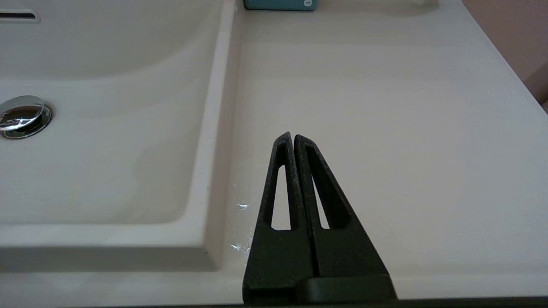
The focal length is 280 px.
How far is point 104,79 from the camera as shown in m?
0.365

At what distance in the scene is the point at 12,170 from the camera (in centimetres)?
28.7

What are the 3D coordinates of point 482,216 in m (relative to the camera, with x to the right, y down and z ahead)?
(0.182, 0.054, 0.240)

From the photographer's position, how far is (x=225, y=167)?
0.248 metres

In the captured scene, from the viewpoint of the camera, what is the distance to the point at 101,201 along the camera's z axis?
0.848 feet

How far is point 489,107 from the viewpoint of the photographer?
320mm

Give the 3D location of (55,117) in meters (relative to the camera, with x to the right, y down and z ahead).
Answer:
(-0.262, -0.045, 0.324)

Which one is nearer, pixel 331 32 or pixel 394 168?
pixel 394 168

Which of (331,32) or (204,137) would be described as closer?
(204,137)

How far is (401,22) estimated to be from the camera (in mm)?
431

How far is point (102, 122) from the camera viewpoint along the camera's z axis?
12.57 inches

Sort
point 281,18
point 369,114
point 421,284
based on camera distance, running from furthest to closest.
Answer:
point 281,18 > point 369,114 > point 421,284

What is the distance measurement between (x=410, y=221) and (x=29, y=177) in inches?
14.50

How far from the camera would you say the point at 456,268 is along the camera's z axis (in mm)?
214

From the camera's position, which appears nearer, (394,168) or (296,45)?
(394,168)

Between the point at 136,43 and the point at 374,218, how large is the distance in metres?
0.379

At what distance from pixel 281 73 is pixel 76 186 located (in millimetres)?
259

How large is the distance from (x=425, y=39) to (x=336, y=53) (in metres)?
0.142

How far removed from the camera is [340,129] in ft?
0.978

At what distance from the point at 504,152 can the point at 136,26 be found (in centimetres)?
47.1

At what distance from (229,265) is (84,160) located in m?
0.196

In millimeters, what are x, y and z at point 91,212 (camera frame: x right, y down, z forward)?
(-169, 53, 251)

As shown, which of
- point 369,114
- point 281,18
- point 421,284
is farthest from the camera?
point 281,18
